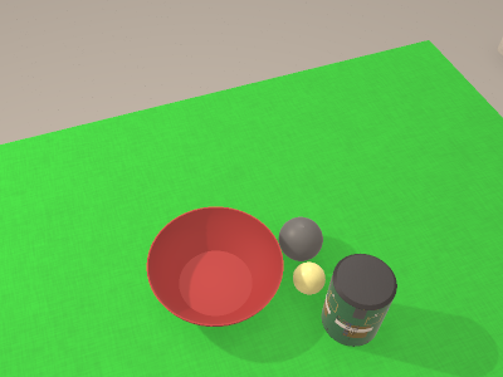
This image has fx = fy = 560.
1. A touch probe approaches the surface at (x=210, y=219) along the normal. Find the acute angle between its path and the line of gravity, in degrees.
61 deg.
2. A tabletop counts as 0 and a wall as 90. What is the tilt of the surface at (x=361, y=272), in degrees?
0 deg.
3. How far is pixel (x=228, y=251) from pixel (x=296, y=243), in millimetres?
101 mm.
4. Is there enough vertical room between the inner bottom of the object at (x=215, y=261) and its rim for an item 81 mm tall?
No.
